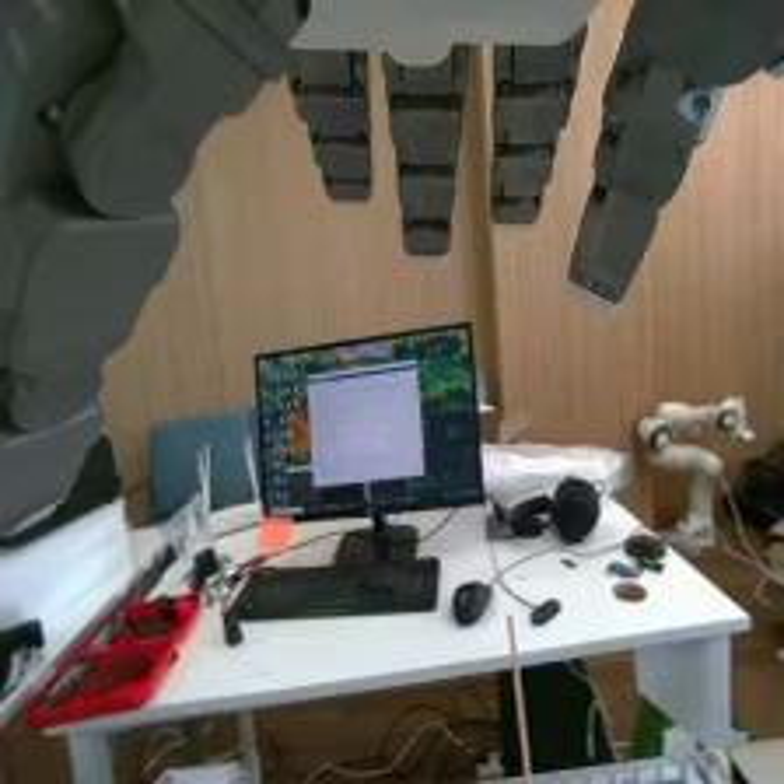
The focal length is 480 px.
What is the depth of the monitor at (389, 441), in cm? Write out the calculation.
Physical span ≈ 53.3 cm
Edge pixels: (262, 452), (478, 435)
Apparent span = √((478 - 262)² + (452 - 435)²) = 217 px
Distance = focal length × physical span / apparent span = 480 × 53.3 / 217 = 117.9 cm
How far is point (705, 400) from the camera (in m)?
2.68
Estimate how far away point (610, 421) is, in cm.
266.6
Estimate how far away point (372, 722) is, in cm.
181.1
